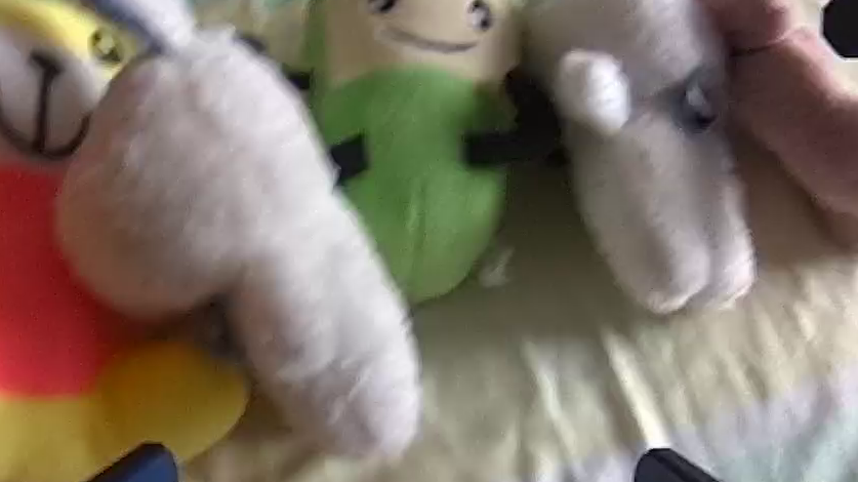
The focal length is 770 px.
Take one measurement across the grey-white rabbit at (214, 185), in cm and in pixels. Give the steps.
Actual size ≈ 6.9 cm
Endpoints: (67, 259), (316, 134)
Size in pixels = √((316 - 67)² + (259 - 134)²) = 279 px
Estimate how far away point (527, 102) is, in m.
0.23
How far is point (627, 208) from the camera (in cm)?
21.7
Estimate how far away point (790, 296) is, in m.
0.26
